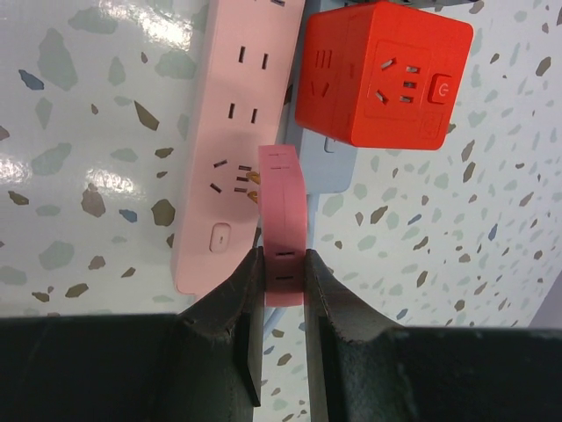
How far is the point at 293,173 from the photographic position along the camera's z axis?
131mm

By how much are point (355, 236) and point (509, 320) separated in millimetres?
361

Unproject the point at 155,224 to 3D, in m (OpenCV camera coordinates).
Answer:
(-0.086, 0.005, 0.223)

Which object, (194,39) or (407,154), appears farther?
(407,154)

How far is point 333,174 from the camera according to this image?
231mm

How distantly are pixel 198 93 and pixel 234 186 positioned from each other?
5.2 centimetres

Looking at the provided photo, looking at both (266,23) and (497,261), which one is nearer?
(266,23)

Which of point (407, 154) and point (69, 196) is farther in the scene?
point (407, 154)

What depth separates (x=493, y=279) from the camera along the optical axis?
0.431m

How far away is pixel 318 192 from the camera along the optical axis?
0.233 metres

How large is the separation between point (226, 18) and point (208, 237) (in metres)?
0.112

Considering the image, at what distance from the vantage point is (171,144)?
207mm

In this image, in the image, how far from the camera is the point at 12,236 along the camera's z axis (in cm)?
19.2

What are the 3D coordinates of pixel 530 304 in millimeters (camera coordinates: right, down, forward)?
(362, 131, 509)

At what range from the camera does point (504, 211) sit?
1.251 feet

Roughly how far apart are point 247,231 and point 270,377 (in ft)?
0.413

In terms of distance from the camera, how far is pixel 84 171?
194 millimetres
